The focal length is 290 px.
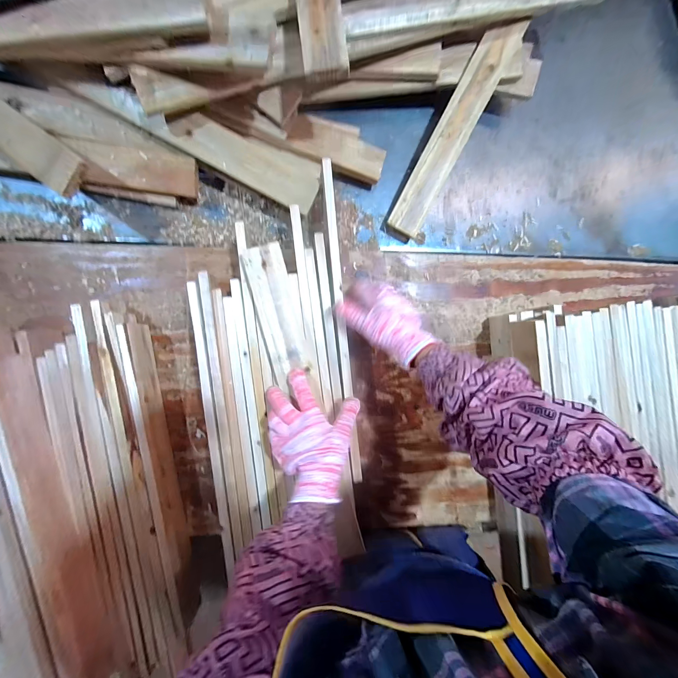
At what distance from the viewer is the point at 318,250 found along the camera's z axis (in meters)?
0.477

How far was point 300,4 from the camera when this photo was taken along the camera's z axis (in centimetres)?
39.4

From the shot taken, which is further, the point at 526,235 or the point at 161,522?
the point at 526,235

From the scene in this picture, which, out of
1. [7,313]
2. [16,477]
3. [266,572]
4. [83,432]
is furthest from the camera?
[7,313]

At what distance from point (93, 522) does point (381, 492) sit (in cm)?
45.7

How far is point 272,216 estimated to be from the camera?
0.545m

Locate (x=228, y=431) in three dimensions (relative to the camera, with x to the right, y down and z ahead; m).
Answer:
(-0.173, 0.145, 0.458)

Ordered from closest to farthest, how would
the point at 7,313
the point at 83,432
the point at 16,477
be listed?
1. the point at 16,477
2. the point at 83,432
3. the point at 7,313

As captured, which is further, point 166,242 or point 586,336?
point 166,242

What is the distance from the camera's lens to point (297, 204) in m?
0.485

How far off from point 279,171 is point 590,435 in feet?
1.773

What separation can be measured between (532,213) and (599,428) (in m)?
0.494

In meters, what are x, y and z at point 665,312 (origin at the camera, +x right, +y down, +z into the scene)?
(0.511, -0.042, 0.459)

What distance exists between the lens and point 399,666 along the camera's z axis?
0.184 meters

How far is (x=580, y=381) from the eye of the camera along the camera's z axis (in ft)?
1.462

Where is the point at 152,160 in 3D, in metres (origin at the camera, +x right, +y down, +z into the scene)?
(-0.309, -0.297, 0.487)

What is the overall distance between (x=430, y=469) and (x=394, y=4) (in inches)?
29.95

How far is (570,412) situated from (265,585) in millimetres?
360

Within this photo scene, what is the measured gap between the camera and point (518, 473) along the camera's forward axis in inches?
11.69

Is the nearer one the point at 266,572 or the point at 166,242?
the point at 266,572

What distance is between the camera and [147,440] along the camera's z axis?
1.482 feet

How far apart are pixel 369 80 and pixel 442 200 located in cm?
24.6

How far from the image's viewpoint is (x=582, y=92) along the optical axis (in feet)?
2.074
